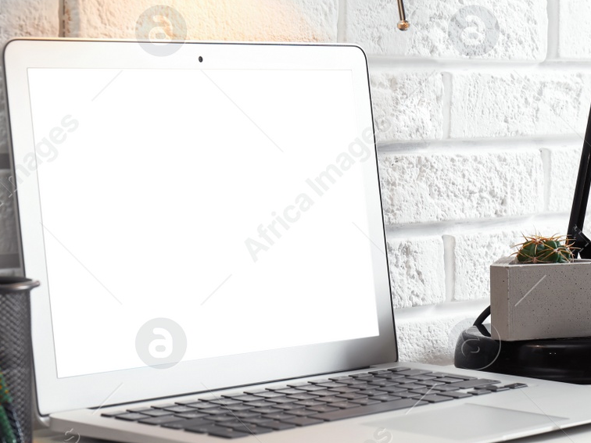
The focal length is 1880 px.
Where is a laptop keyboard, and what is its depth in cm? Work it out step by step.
Location: (312, 401)
Edges: (105, 416), (522, 383)
Apparent size = √((522 − 105)² + (416 − 383)²) = 418 px
True size ≈ 23.7 cm
Depth = focal length × true size / apparent size = 1880 × 23.7 / 418 = 106.6 cm
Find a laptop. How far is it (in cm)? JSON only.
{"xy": [234, 260], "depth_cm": 115.3}
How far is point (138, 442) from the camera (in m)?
0.993
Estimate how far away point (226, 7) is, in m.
1.204
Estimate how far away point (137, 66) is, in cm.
112.4
